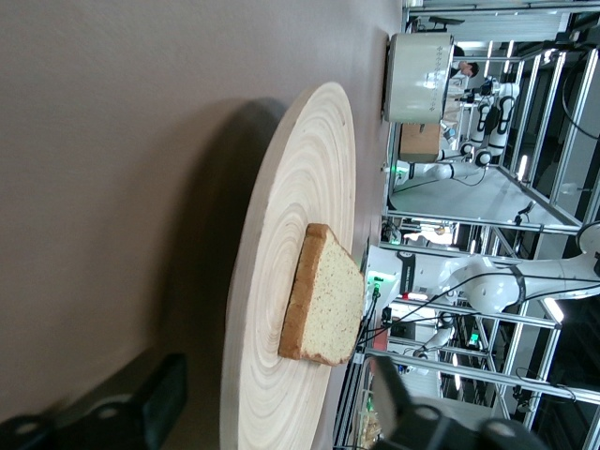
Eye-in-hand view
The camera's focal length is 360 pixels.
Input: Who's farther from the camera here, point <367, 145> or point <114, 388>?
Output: point <367, 145>
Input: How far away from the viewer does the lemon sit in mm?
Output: Not found.
